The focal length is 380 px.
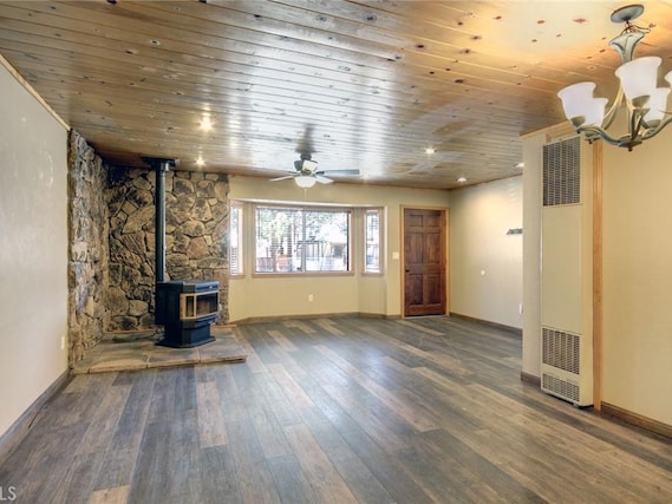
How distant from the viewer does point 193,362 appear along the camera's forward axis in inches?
164

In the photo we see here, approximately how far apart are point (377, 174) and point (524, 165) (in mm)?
2347

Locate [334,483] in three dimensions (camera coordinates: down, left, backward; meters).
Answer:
(1.28, 0.01, -2.12)

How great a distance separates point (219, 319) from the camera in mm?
5953

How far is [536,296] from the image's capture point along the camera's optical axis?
149 inches

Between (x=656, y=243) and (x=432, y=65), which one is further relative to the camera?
(x=656, y=243)

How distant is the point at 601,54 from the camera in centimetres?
230

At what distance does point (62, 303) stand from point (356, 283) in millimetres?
4806

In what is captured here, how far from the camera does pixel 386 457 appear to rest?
94.2 inches

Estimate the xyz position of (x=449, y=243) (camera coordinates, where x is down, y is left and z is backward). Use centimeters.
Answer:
(-16, -219, -752)

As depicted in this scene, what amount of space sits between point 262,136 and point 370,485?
3156 mm

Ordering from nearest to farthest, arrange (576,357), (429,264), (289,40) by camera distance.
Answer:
1. (289,40)
2. (576,357)
3. (429,264)

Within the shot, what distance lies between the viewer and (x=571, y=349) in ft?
10.8

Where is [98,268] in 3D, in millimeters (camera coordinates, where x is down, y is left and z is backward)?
(215, 3071, -4818)

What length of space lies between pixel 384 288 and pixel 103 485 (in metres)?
5.49

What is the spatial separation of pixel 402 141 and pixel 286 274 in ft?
11.4

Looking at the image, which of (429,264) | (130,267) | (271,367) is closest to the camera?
(271,367)

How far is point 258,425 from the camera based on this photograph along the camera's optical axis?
278 cm

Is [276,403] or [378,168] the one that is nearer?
[276,403]

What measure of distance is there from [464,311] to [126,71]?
6.41 m

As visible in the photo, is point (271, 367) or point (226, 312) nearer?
point (271, 367)

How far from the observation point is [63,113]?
3195 millimetres

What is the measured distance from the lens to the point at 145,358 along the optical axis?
4.20 meters
